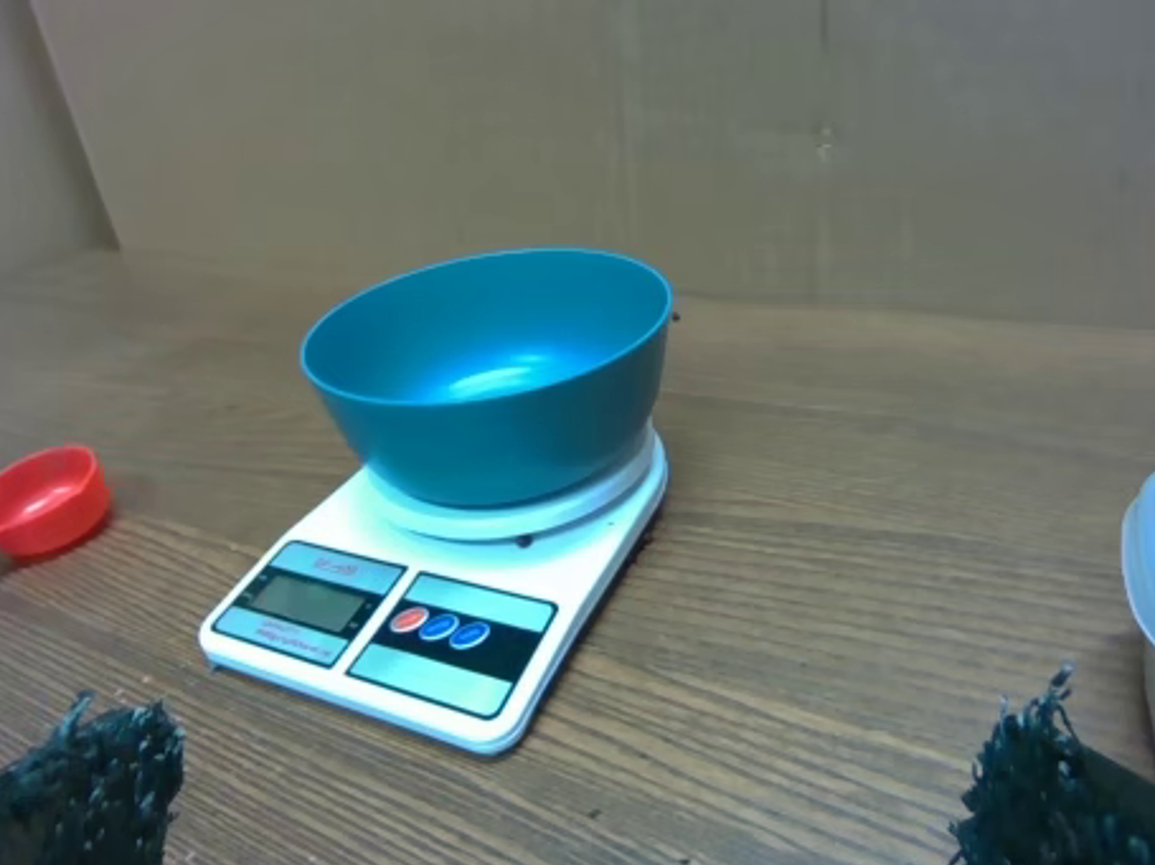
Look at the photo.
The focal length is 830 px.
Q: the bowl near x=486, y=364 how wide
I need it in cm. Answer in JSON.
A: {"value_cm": 13.8}
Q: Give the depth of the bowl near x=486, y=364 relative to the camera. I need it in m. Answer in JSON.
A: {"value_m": 0.453}
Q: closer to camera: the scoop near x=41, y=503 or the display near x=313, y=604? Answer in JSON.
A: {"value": "display"}
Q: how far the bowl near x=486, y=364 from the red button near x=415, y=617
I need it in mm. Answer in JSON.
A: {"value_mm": 168}
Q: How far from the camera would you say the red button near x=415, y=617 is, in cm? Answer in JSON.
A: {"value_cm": 33.1}
